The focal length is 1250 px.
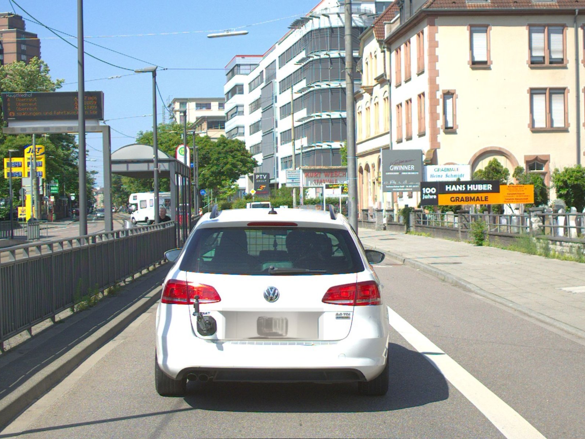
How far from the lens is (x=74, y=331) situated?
13807 mm

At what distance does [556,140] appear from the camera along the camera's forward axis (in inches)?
2627

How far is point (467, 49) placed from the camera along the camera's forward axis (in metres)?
66.2

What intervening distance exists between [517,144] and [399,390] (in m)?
57.5

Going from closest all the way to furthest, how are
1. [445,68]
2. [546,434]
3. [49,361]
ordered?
[546,434], [49,361], [445,68]

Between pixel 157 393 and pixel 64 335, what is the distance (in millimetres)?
4685

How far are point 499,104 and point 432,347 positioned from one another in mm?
54709

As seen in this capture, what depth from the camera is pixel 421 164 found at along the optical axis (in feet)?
216

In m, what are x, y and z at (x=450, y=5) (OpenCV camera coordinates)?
(8.36, -11.23, 66.27)

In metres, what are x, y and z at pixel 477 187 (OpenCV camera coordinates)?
(7.86, -1.33, 53.28)

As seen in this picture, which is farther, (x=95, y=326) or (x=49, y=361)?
(x=95, y=326)

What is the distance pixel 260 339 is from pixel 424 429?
4.08 feet

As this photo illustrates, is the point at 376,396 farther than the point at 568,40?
No

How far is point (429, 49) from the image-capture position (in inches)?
2711

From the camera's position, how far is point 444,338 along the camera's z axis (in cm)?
1389

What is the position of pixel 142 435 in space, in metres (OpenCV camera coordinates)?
(-0.96, 1.38, 8.06)

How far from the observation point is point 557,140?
66125 millimetres

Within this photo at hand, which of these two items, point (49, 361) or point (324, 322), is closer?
point (324, 322)

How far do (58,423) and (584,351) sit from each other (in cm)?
625

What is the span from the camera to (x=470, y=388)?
33.8 ft

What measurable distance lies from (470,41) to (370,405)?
58.7 meters

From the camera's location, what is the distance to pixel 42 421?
8.55 meters

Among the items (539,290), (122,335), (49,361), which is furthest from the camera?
(539,290)
